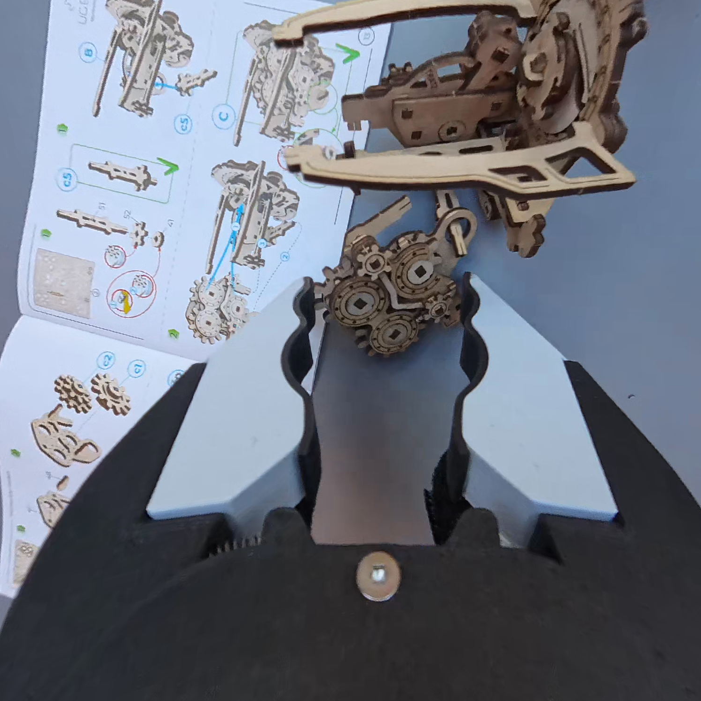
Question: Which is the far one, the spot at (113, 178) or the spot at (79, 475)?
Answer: the spot at (79, 475)

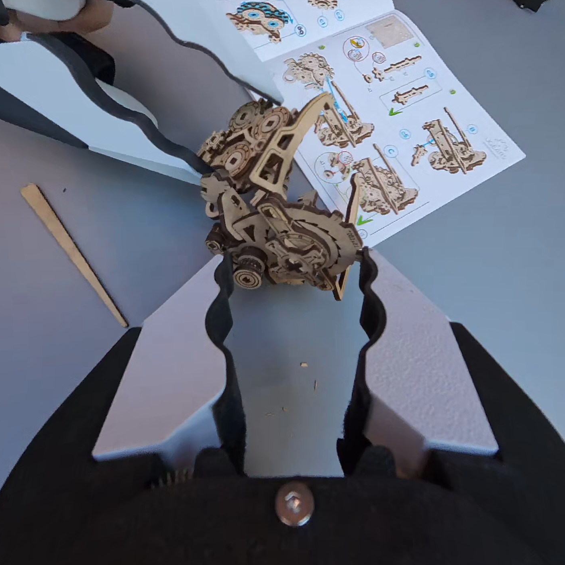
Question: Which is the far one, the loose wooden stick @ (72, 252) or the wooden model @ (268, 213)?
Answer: the loose wooden stick

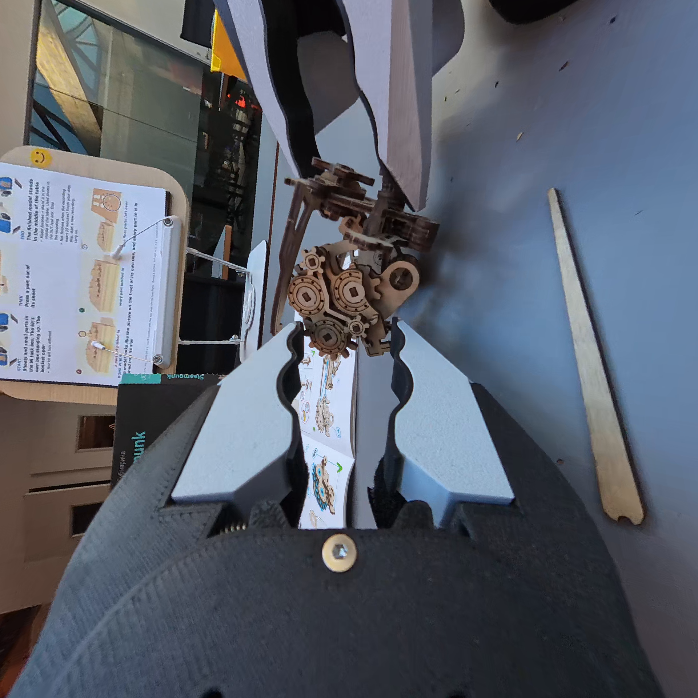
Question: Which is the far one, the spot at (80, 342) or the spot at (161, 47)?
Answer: the spot at (161, 47)

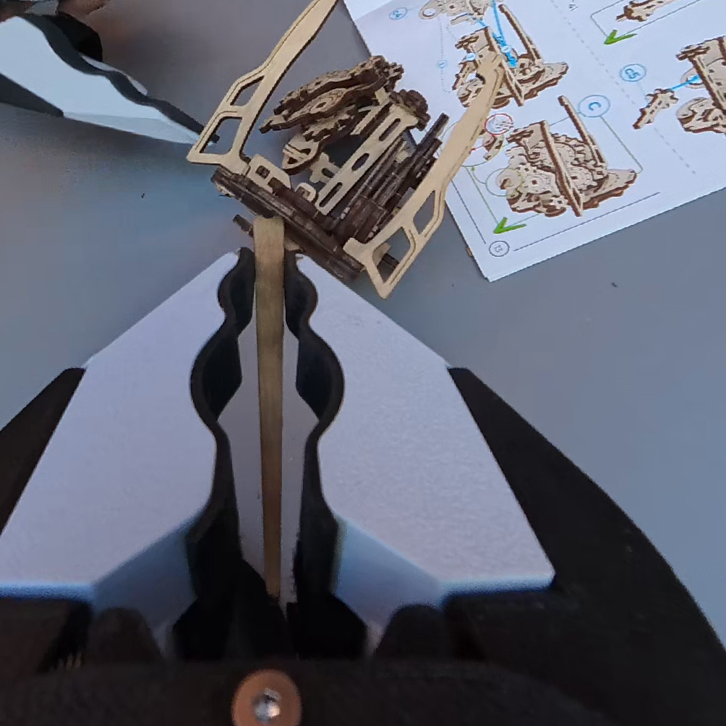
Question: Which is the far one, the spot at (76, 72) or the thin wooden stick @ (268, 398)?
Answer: the spot at (76, 72)

